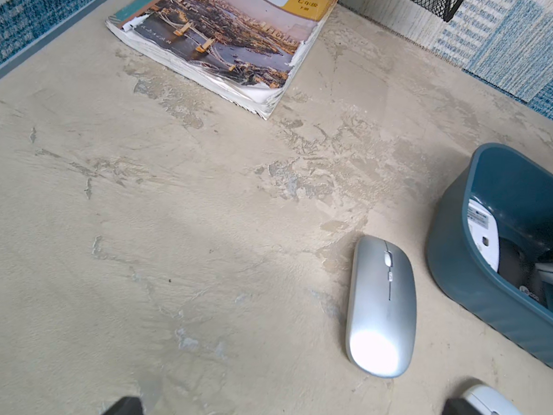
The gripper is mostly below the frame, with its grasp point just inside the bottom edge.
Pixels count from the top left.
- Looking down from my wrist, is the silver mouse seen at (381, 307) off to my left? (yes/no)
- No.
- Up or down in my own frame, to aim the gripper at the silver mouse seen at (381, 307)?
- Down.
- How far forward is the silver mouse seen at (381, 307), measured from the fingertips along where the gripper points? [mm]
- 124 mm.
